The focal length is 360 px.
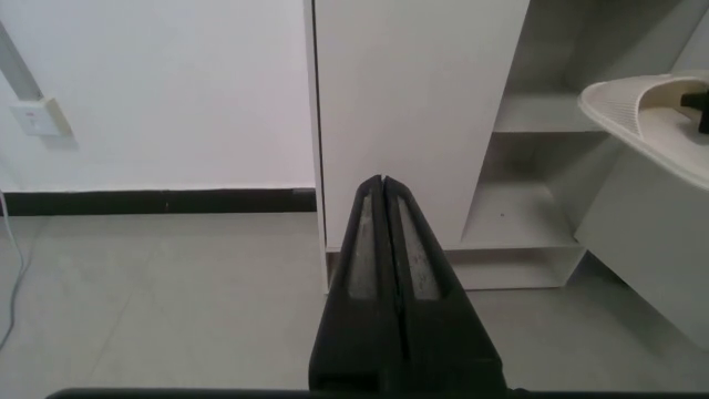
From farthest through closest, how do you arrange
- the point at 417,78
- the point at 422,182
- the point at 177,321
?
the point at 177,321
the point at 422,182
the point at 417,78

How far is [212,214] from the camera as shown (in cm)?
79.8

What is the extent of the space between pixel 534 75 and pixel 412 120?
0.38 meters

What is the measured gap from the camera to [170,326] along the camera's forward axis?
2.033 ft

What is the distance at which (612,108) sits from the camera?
0.32 meters

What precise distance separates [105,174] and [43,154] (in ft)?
0.38

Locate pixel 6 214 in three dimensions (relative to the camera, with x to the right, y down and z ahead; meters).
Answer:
(-0.766, 0.021, 0.776)

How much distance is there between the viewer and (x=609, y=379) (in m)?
0.58

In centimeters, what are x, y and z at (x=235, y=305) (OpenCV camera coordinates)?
(-21.6, 18.3, 65.0)

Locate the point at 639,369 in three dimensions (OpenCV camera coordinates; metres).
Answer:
(0.480, 0.277, 0.594)

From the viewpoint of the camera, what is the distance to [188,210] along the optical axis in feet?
2.59

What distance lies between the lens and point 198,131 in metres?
0.70

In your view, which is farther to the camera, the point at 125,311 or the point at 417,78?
the point at 125,311

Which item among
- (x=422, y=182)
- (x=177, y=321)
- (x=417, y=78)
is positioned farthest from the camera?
(x=177, y=321)

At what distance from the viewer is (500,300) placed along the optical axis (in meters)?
0.68

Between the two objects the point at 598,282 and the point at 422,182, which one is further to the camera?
the point at 598,282

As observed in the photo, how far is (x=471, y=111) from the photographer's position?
0.44 m

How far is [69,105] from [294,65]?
429 mm

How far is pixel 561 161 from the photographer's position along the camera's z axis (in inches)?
26.24

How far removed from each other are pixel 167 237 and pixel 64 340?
0.798 feet

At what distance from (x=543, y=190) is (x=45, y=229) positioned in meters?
1.05

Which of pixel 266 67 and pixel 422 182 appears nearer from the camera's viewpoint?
pixel 422 182

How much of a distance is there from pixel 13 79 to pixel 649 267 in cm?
106.9
